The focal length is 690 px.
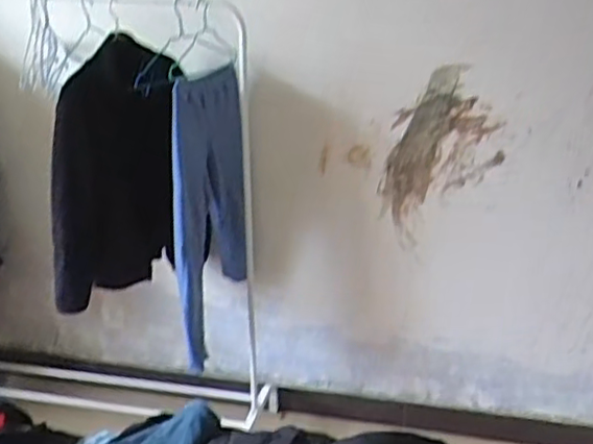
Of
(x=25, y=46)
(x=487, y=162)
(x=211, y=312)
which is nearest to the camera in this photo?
(x=25, y=46)

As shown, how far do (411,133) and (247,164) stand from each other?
1.656 feet

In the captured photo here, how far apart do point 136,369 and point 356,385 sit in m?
0.77

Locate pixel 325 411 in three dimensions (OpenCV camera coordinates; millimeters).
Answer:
(100, 658, 2406)

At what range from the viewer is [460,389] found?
7.499 feet

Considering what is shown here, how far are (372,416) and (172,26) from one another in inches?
56.92

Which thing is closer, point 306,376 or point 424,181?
point 424,181

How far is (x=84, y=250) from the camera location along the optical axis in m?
1.90

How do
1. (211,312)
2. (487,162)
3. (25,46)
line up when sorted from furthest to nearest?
(211,312) > (487,162) > (25,46)

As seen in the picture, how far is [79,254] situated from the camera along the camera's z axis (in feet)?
6.21

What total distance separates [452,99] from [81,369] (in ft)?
5.00

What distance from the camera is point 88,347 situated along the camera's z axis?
2465mm

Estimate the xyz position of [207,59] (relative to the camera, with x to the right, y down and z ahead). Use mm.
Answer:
(-244, -444, 1911)

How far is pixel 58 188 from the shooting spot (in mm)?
1807

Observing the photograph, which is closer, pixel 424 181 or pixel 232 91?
pixel 232 91

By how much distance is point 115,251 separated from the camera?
6.521ft

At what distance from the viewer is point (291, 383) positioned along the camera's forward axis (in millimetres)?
2400

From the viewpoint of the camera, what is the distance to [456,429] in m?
2.29

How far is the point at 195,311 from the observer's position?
76.15 inches

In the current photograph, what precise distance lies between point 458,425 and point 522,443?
0.21 meters

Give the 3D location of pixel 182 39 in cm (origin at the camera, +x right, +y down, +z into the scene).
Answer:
(-29.4, -47.3, 180.5)

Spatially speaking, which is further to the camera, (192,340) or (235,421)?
(235,421)

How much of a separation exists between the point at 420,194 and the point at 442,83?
0.34 metres
